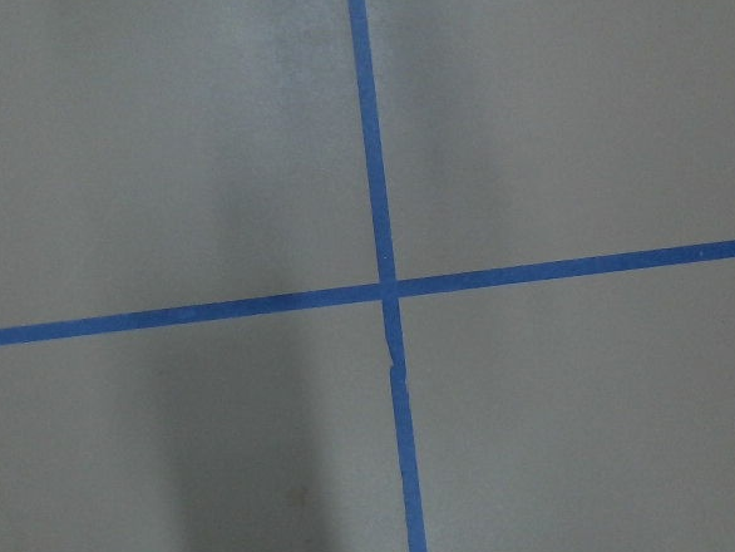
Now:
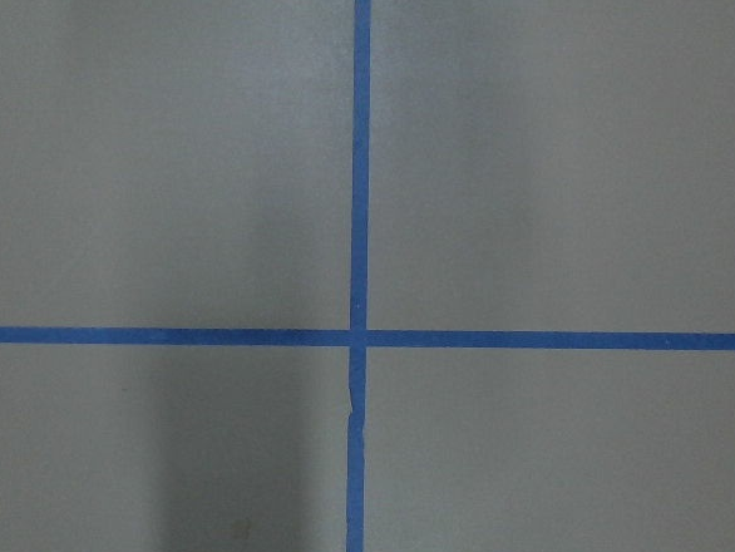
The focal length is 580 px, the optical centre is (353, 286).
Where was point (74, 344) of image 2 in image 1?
[102, 333]
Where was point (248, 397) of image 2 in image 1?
[286, 363]
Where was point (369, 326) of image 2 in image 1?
[399, 277]
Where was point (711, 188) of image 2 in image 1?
[727, 94]
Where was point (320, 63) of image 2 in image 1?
[314, 15]
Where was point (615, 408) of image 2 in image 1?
[656, 327]
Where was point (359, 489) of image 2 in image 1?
[409, 441]
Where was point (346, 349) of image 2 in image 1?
[379, 302]
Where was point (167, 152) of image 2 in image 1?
[170, 126]
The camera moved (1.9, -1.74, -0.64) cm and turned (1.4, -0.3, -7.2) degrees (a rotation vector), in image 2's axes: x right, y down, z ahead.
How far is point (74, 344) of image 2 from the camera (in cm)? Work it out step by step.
Same point in image 1: (102, 333)
Lens distortion: small
Without the rotation = (102, 333) rotated by (-1.4, 0.3, 7.2) degrees = (100, 315)
Shift in y = 315 − 344 = -29 px
Pixels from centre = 315 − 286 = 29 px
Depth = (focal length × move down − pixels from centre × move ahead) / shift = (580 × (-1.74) − 29 × (-0.64)) / (-29) = (-1009.2 − (-18.56)) / (-29) = -990.64 / (-29) = 34.2 cm
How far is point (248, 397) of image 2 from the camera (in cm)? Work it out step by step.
Same point in image 1: (286, 363)
Lens distortion: small
Without the rotation = (286, 363) rotated by (-1.4, 0.3, 7.2) degrees = (279, 369)
Shift in x = 279 − 248 = 31 px
Pixels from centre = 279 − 353 = -74 px
Depth = (focal length × move right − pixels from centre × move ahead) / shift = (580 × 1.9 − (-74) × (-0.64)) / 31 = (1102 − 47.36) / 31 = 1054.64 / 31 = 34.0 cm
